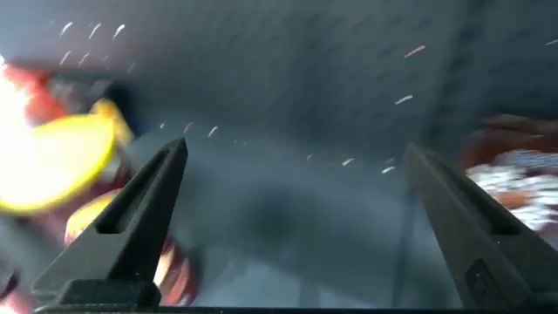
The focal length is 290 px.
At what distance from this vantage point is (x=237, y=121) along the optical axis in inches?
16.52

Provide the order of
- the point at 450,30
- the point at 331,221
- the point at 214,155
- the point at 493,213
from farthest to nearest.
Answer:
the point at 214,155
the point at 331,221
the point at 450,30
the point at 493,213

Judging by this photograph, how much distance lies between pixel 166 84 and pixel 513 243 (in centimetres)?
44.7

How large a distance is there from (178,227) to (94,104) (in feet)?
0.920

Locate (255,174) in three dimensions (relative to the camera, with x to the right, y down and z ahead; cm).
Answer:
(-3.4, 2.9, 44.6)

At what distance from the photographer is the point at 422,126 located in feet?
0.997

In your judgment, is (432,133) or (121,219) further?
(432,133)

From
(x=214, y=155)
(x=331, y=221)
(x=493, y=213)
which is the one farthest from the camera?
(x=214, y=155)

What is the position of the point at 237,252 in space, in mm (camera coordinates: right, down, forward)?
(-51, 123, 365)

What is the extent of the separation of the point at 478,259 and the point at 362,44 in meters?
0.245

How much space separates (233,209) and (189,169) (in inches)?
4.67

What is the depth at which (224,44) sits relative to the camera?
1.135 feet

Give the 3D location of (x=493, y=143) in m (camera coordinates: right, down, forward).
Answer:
(0.197, -0.012, 0.257)

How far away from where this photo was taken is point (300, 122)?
1.215 feet

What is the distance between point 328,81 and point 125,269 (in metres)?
0.287

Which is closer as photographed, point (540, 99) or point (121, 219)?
point (121, 219)

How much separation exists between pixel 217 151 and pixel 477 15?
0.379 metres

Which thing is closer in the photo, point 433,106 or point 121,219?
point 121,219

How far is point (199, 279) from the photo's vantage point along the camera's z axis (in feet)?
1.120

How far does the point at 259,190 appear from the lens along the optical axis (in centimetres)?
42.8

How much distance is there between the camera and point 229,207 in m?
0.415

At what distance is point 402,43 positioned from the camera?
0.858 feet

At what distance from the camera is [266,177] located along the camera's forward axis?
440 millimetres
